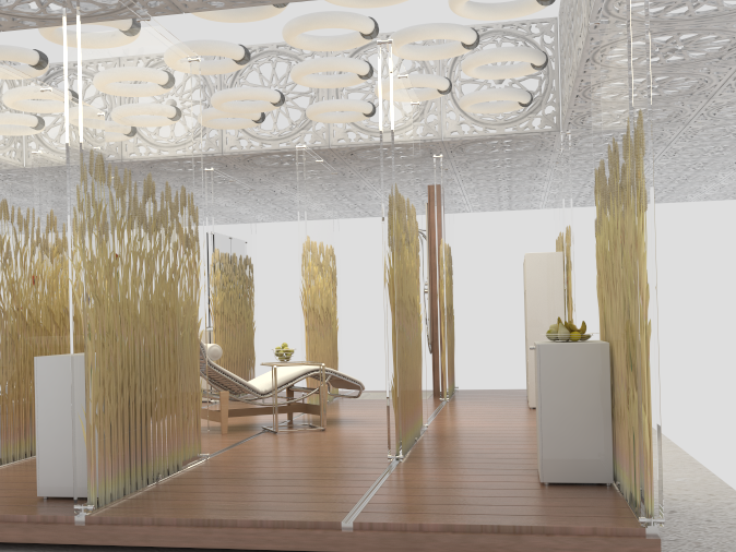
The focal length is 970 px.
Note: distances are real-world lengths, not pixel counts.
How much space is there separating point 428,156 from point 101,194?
23.9 feet

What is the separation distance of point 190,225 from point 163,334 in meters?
0.85

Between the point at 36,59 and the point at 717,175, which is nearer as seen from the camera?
the point at 36,59

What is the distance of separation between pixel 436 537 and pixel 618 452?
120cm

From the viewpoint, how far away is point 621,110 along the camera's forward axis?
4.32 meters

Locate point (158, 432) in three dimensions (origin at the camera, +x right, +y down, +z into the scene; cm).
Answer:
(-116, 87, 526)

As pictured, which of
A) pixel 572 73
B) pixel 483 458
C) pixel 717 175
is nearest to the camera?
pixel 483 458

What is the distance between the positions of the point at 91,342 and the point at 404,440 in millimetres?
2325

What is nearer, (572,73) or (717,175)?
(572,73)

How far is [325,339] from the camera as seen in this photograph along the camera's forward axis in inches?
401

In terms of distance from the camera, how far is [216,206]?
1072 centimetres

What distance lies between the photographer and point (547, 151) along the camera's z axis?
37.7 feet

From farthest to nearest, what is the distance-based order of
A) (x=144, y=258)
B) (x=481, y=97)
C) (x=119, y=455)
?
1. (x=481, y=97)
2. (x=144, y=258)
3. (x=119, y=455)

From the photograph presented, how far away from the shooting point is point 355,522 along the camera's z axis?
4.15 metres

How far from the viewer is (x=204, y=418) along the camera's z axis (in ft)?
19.9

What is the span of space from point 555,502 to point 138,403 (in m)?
2.15

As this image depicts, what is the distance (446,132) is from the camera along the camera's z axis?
10590mm

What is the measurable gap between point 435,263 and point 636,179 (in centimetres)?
686

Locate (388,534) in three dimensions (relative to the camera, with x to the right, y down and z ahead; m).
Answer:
(0.09, 1.09, 4.08)

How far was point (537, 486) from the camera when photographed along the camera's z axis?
5.01 m

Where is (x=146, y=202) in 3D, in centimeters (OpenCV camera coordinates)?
(-120, -40, 522)

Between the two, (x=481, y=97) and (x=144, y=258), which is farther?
(x=481, y=97)

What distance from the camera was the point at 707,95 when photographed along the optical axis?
8.97 meters
